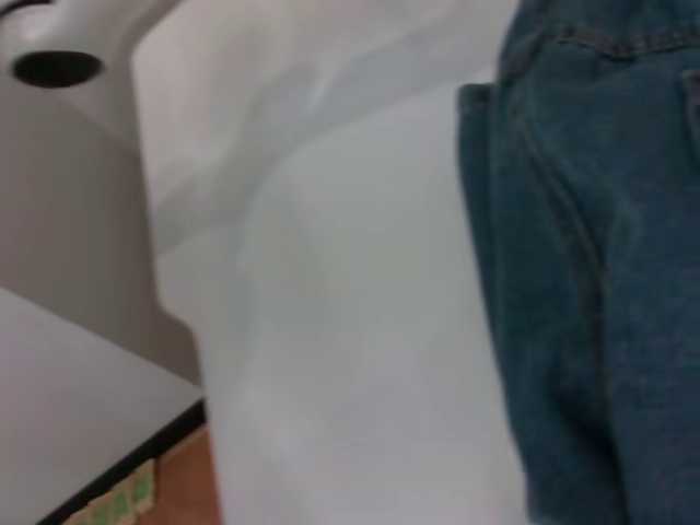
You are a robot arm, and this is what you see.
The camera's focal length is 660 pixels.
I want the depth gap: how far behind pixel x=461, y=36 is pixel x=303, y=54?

Roughly 3.7 in.

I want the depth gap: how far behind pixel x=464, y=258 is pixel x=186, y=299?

Roughly 4.3 in.

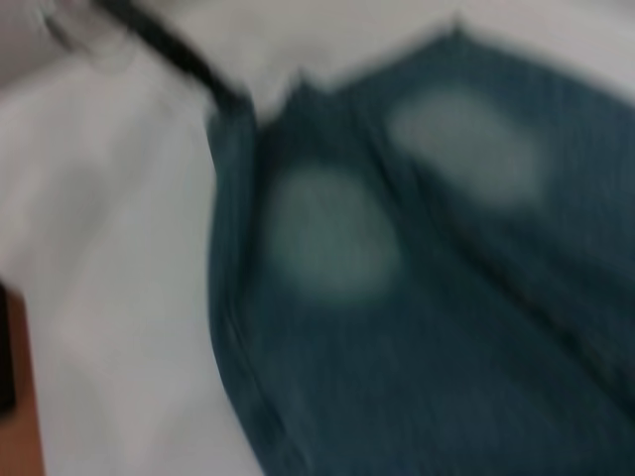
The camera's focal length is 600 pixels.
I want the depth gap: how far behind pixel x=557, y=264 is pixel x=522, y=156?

Roughly 2.1 in.

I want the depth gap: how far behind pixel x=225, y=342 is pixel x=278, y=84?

Roughly 6.6 in.

